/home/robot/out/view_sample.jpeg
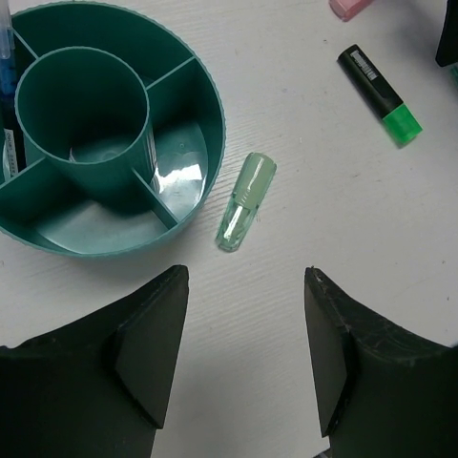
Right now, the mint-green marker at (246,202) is 171 mm from the gripper tips.
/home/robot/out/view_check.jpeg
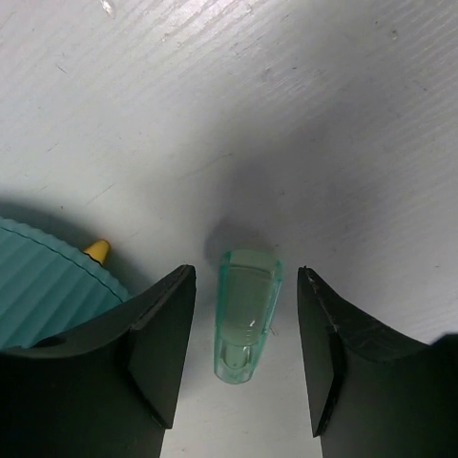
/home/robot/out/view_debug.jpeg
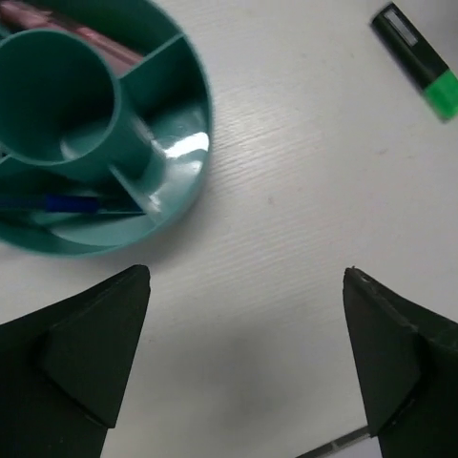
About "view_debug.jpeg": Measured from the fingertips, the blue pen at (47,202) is 130 mm away.
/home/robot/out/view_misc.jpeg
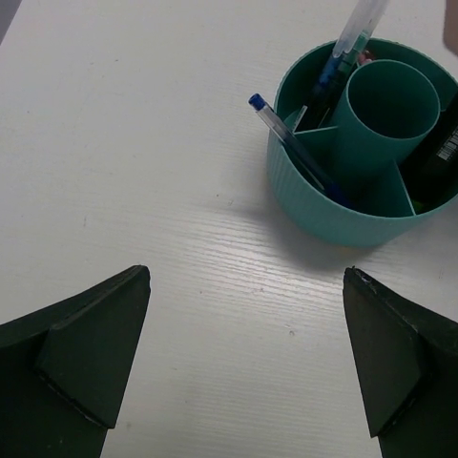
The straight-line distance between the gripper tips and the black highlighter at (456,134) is 195 mm.
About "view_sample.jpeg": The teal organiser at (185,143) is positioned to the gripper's left.
